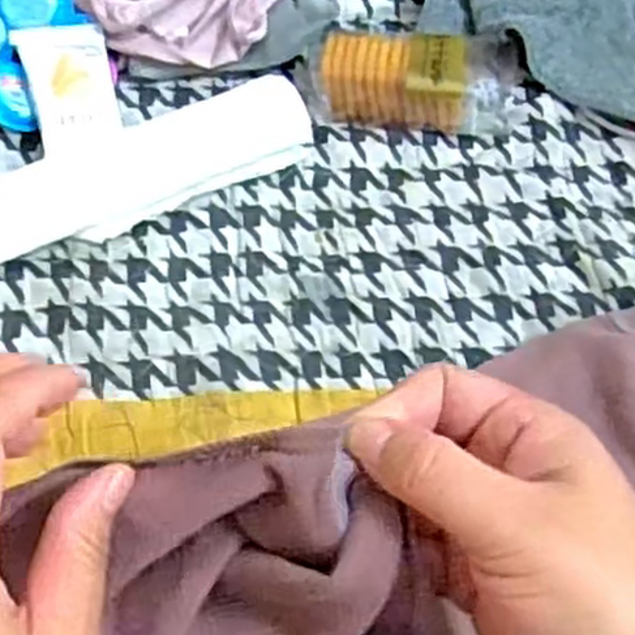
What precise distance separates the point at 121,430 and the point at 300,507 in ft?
0.630

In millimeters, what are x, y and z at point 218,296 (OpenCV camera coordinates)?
(-51, -11, 485)

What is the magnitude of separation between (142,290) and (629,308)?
0.824ft

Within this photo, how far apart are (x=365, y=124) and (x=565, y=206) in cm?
13.0

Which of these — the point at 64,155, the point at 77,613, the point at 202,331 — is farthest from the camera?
the point at 64,155

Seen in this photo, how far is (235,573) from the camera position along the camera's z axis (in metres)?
0.281

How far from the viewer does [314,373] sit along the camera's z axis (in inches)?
18.17

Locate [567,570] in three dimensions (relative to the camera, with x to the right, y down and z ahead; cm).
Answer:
(6.1, 6.2, 22.7)

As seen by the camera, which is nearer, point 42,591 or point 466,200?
point 42,591

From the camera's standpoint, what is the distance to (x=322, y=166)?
0.544m

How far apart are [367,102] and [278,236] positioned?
0.324 ft

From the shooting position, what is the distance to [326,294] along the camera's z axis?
0.491 metres

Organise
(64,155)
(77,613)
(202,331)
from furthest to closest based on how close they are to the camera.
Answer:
(64,155) > (202,331) > (77,613)

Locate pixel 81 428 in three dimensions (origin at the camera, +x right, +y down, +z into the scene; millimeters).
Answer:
(-108, 51, 432)

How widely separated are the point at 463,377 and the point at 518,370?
6.82 inches

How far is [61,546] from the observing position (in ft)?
0.816

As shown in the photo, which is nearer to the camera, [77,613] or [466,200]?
[77,613]

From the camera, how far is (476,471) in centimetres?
24.0

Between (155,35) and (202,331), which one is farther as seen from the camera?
(155,35)

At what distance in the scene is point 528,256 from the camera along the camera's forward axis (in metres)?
0.500

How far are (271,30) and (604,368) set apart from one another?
0.931 ft

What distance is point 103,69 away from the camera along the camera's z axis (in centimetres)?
54.5

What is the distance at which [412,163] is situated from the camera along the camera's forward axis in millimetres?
548
